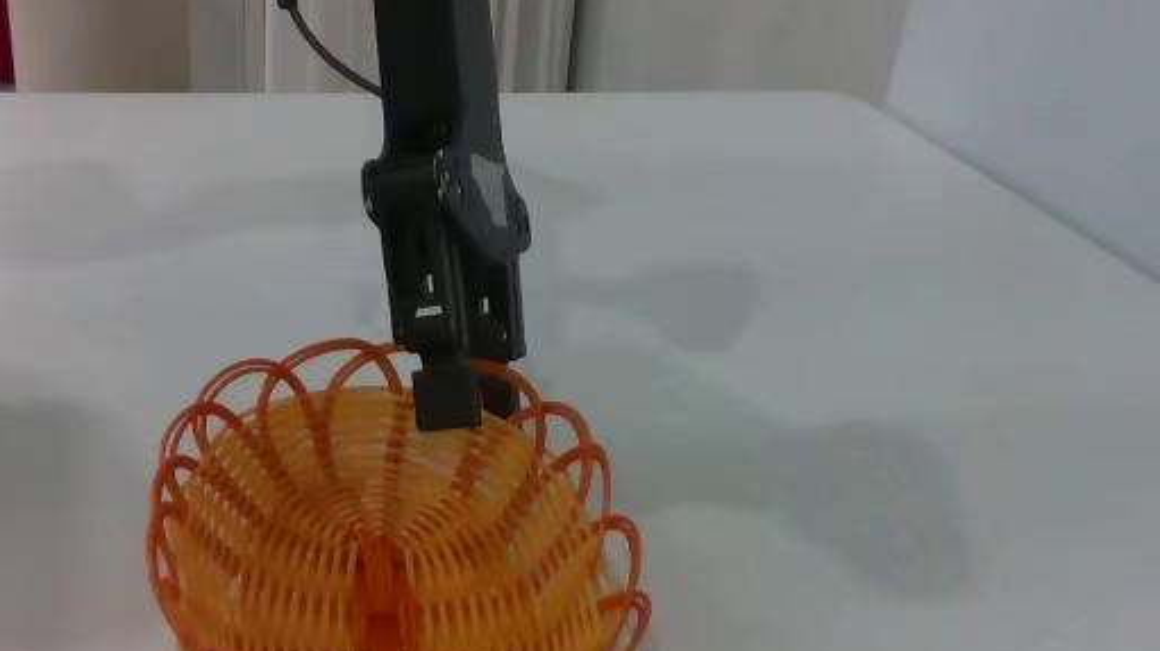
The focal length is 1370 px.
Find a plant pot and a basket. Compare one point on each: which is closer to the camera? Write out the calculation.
Plant pot: at (98, 19), depth ≈ 225.2 cm
Basket: at (396, 597), depth ≈ 39.6 cm
Comparison: 39.6 < 225.2
Closer to the camera: basket
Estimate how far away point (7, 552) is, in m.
0.41
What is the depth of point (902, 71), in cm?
86.3
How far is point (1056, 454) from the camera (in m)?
0.50
